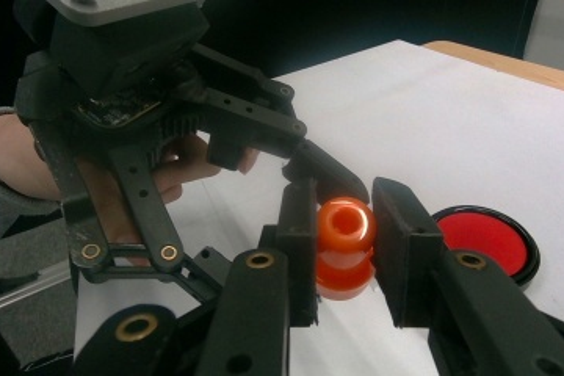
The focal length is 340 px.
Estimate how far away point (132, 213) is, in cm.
11.3
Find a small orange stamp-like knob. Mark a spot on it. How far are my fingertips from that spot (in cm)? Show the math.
Where the fingertips would meet: at (340, 213), depth: about 11.2 cm
Small orange stamp-like knob: at (345, 218), depth: about 9.4 cm
Ahead = object depth - fingertip depth = 9.4 - 11.2 = -1.8 cm
Right of the fingertips: about 0.0 cm
Down from the fingertips: about 0.0 cm
Total distance = sqrt(ahead^2 + right^2 + down^2) = sqrt((-1.8)^2 + 0.0^2 + 0.0^2) = 1.8 cm
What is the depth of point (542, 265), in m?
0.21
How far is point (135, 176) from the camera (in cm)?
11.6
